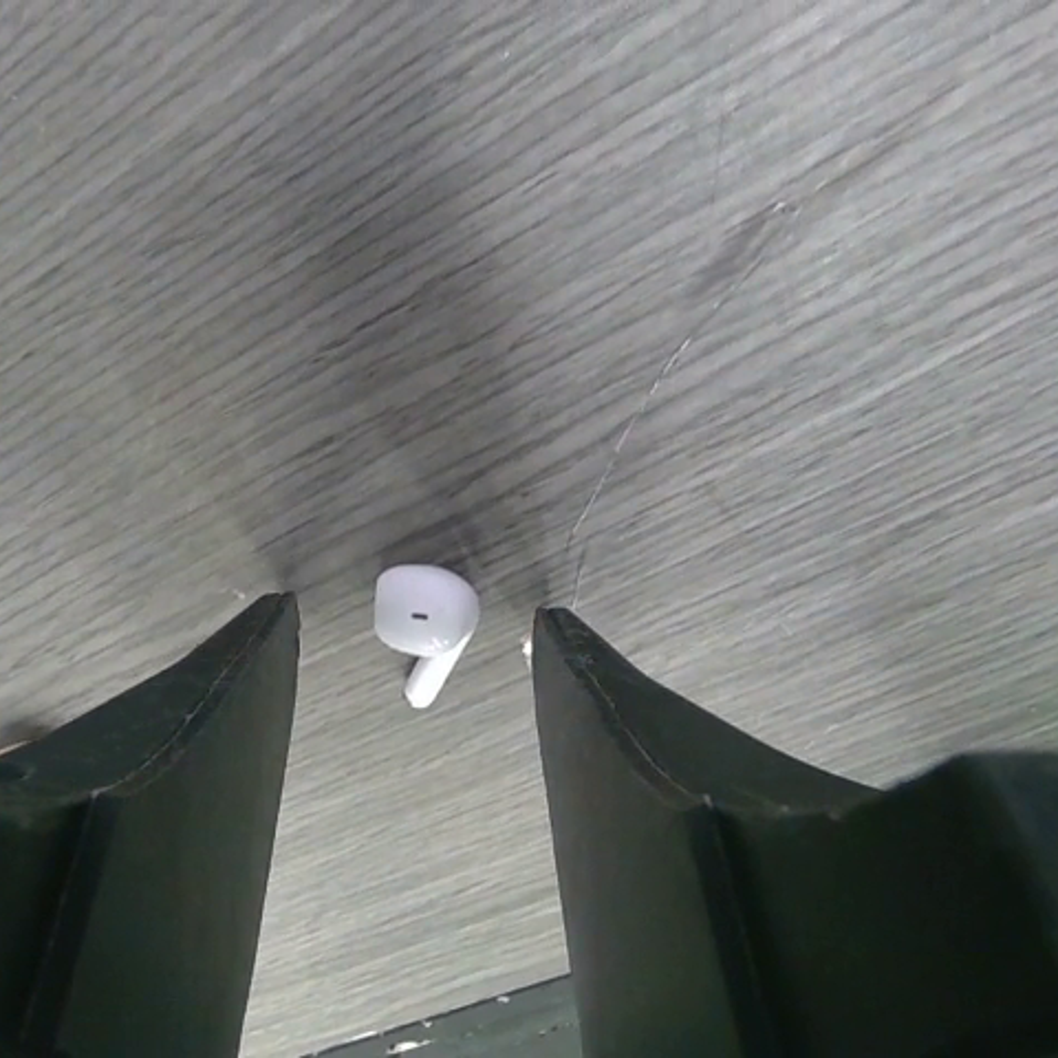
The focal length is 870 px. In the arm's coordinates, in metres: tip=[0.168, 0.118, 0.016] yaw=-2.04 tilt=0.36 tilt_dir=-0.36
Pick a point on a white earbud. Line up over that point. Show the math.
White earbud: pixel (428, 607)
Going straight down, the gripper lands at: (412, 632)
Error right in the picture ≈ 0.002 m
Error up in the picture ≈ 0.007 m
Picture right, in the arm's axes = (cos(yaw), sin(yaw)) = (cos(-2.04), sin(-2.04)) = (-0.452, -0.892)
Picture up, in the arm's axes = (-sin(yaw), cos(yaw)) = (0.892, -0.452)
Move = error right × picture right + error up × picture up = 0.002 × (-0.452, -0.892) + 0.007 × (0.892, -0.452) = (0.005, -0.005) m
Target = tip + move = (0.168, 0.118) + (0.005, -0.005) = (0.173, 0.113) m
Length of the move = √(0.005² + (-0.005)²) = 0.007 m
Lined up before moving (within 0.02 m)? 0.007 < 0.02, so yes
